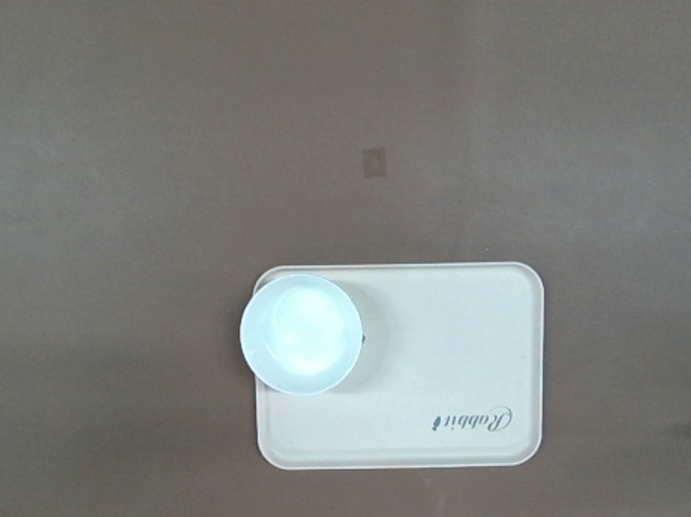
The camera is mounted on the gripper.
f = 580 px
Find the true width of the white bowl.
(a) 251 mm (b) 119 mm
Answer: b
